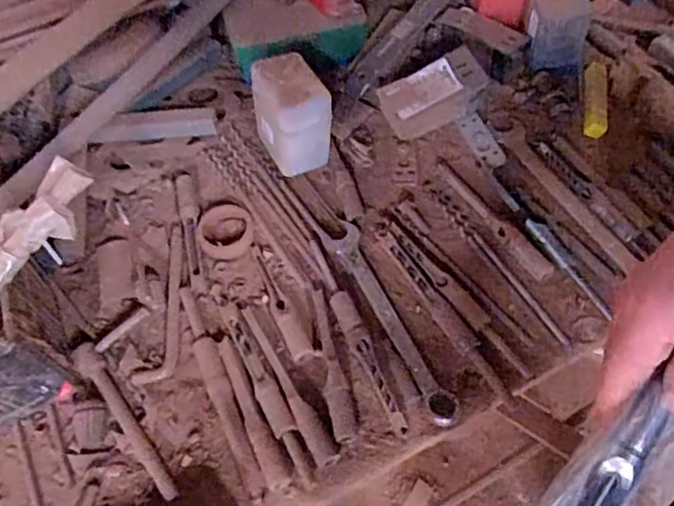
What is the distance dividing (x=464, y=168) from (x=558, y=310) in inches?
6.89

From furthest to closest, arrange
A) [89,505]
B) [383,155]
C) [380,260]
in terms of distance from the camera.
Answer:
[383,155] > [380,260] > [89,505]

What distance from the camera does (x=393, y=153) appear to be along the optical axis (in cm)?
64.2

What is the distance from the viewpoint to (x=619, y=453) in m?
0.309

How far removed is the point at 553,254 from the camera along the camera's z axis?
56.0 centimetres

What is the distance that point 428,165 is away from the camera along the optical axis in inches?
24.87

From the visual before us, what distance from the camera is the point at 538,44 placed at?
2.201 ft

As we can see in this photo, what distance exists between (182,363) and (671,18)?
66.9 centimetres

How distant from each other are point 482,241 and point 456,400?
161mm

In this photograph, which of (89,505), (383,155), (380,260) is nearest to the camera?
(89,505)

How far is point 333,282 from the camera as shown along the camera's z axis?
55.9 cm

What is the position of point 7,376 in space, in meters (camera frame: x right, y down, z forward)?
(-0.242, 0.091, 0.447)

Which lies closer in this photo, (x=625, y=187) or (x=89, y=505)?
(x=89, y=505)

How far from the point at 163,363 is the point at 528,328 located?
319mm

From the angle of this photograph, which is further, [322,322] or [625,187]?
[625,187]

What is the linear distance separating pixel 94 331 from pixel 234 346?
0.435ft

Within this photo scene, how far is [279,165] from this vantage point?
623mm

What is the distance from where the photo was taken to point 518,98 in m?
0.676

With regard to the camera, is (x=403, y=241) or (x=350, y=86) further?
(x=350, y=86)

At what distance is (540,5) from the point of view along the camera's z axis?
2.164 feet

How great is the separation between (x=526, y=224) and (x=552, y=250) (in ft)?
0.115

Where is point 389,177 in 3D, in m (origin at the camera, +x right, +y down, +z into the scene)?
(0.054, -0.078, 0.625)

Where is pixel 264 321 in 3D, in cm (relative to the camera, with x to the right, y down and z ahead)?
(-6.4, 6.1, 54.1)
